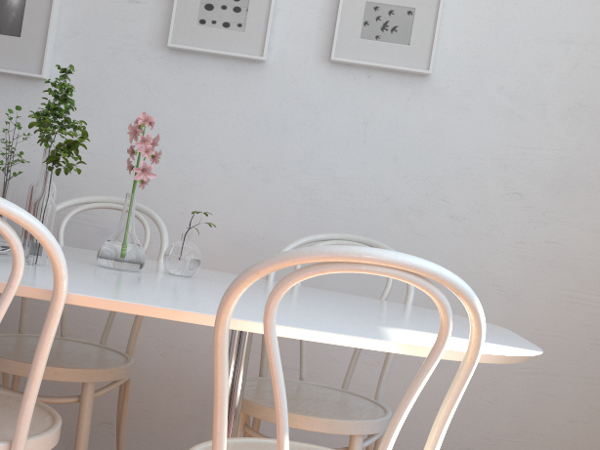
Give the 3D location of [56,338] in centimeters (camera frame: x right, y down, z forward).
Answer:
(-67, 31, 235)

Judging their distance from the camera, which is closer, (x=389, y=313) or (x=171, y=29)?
(x=389, y=313)

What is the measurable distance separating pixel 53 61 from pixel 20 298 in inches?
30.4

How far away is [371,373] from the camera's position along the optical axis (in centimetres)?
273

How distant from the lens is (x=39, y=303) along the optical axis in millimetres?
2759

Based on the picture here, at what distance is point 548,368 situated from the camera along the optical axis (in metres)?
2.71

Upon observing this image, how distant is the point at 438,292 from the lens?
47.3 inches

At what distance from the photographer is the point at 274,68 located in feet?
8.96

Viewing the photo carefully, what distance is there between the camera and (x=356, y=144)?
272cm

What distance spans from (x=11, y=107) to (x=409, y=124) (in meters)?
1.28

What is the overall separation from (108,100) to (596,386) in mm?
1765

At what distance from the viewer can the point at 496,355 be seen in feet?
4.73

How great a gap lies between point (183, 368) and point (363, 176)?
2.74 feet

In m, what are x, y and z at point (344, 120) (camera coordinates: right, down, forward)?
(0.14, -0.33, 2.72)

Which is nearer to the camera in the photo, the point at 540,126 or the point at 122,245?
the point at 122,245

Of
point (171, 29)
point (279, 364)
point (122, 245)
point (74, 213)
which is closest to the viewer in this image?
point (279, 364)

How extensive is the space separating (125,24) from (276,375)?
1.82m

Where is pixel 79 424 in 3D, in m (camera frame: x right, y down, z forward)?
(-0.52, 0.47, 2.02)

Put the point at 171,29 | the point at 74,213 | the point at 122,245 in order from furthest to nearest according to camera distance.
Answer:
the point at 171,29 → the point at 74,213 → the point at 122,245

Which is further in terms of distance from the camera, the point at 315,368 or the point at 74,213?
the point at 315,368

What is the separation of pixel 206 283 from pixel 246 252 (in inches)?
34.8

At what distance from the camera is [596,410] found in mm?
2705

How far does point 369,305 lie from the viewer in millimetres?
1971
